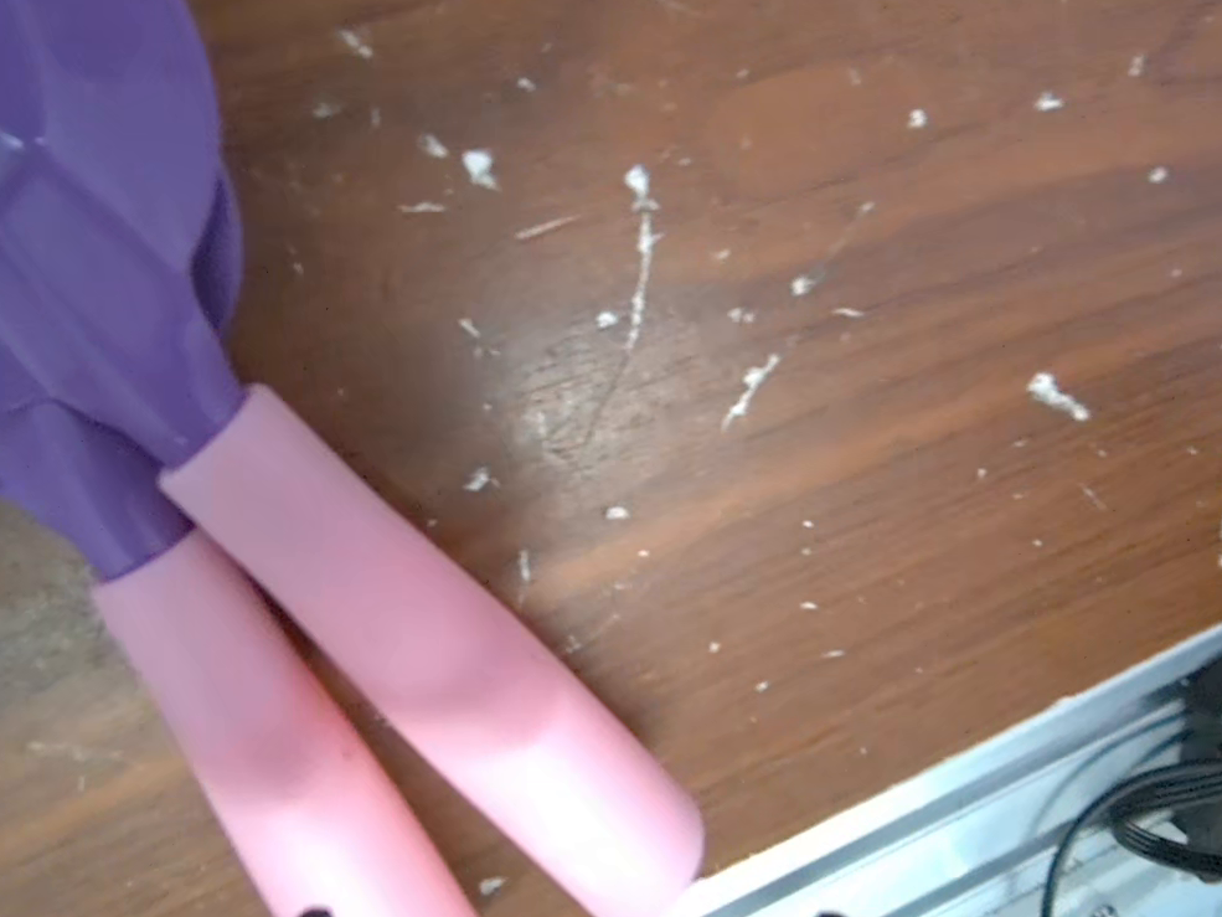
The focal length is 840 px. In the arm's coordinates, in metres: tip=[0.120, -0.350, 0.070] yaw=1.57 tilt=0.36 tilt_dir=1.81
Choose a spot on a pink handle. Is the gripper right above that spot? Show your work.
Pink handle: at (299, 782)
Where the gripper would land: (495, 736)
Error right in the picture ~ -0.027 m
Error up in the picture ~ -0.003 m
Picture right, in the arm's axes = (cos(yaw), sin(yaw)) = (cos(1.57), sin(1.57)) = (0.001, 1.000)
Picture up, in the arm's axes = (-sin(yaw), cos(yaw)) = (-1.000, 0.001)
Move = error right * picture right + error up * picture up = -0.027 * (0.001, 1.000) + (-0.003) * (-1.000, 0.001) = (0.003, -0.027) m
Goal = tip + move = (0.120, -0.350) + (0.003, -0.027) = (0.123, -0.377) m
Distance to move = sqrt(0.003**2 + (-0.027)**2) = 0.027 m
Lined up (within 0.02 m)? 0.027 >= 0.02, so no
